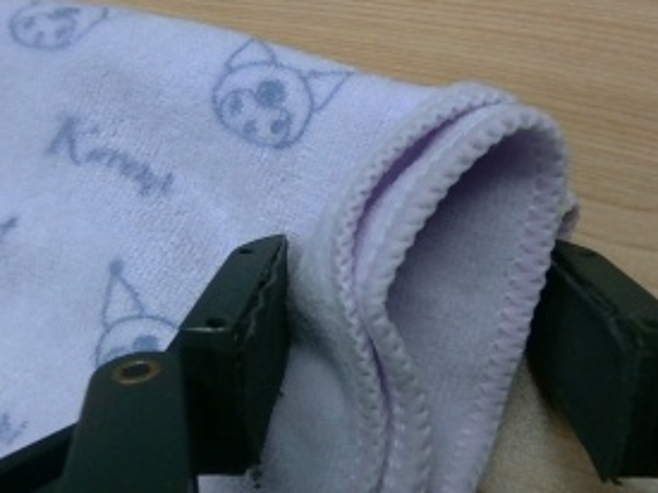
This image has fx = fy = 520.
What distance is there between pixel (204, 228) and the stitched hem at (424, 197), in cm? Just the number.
3.9
